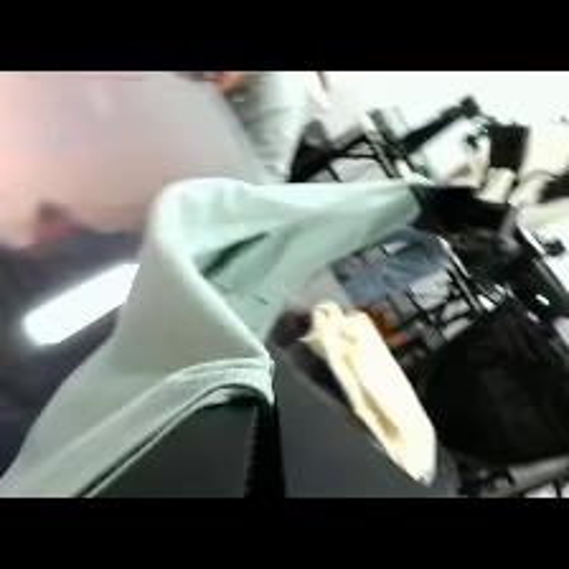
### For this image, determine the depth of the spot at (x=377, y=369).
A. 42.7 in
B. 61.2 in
A.

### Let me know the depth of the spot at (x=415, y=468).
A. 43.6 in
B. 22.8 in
A.

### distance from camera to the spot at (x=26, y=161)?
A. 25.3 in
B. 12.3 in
A.

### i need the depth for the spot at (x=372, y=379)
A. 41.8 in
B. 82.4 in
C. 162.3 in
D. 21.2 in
A.

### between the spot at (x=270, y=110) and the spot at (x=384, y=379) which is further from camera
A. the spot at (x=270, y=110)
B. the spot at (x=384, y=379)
A.

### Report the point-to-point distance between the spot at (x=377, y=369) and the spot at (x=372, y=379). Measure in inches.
1.2 in

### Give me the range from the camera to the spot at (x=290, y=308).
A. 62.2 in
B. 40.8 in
B.

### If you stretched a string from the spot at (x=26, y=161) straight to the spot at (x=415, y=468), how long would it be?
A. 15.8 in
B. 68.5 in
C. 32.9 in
C.

